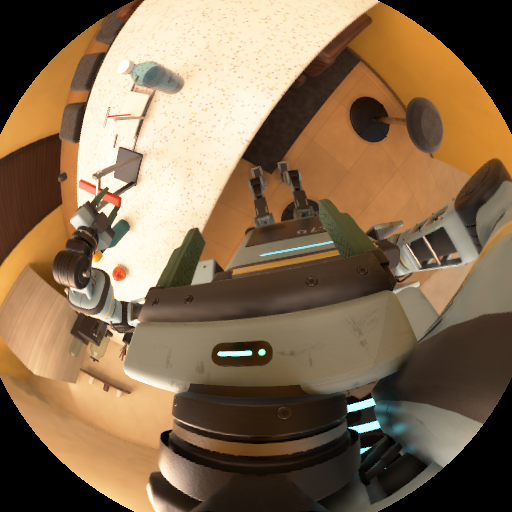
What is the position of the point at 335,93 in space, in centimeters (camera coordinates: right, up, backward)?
(63.2, 129.2, -80.6)

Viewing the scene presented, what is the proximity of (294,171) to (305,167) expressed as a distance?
1.670ft

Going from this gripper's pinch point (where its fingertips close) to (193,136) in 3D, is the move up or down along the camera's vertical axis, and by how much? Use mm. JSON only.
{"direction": "up", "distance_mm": 333}

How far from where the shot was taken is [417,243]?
0.686 feet

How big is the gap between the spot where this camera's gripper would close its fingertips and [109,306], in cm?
41.5

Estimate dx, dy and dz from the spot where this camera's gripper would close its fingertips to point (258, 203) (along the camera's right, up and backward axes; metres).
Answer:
(0.011, 0.244, -0.716)

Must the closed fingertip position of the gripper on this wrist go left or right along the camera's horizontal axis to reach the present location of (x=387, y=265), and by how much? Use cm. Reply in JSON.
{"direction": "right", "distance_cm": 6.5}

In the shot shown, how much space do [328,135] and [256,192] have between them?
0.884m

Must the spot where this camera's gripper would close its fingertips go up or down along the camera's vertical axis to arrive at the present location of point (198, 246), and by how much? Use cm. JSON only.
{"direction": "down", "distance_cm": 2.2}

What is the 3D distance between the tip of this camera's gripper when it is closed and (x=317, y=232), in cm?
29.2

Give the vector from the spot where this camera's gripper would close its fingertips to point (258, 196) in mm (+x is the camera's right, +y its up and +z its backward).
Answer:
(12, 299, -758)

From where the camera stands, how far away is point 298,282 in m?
0.061

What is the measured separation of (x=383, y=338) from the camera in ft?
0.115

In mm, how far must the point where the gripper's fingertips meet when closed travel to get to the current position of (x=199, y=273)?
262

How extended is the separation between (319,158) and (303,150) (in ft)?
0.513

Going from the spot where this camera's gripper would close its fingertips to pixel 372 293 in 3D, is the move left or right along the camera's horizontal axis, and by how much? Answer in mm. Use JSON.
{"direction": "right", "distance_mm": 39}

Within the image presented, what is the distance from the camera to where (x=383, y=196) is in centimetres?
137.5

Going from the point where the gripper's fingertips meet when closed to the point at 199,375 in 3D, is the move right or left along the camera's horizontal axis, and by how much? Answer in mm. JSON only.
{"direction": "left", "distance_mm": 19}

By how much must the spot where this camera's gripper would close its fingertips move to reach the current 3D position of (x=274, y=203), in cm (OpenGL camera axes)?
(16.8, 45.0, -135.6)

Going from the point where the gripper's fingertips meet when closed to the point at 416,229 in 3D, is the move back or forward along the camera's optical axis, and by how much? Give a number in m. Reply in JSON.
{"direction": "forward", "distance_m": 0.078}
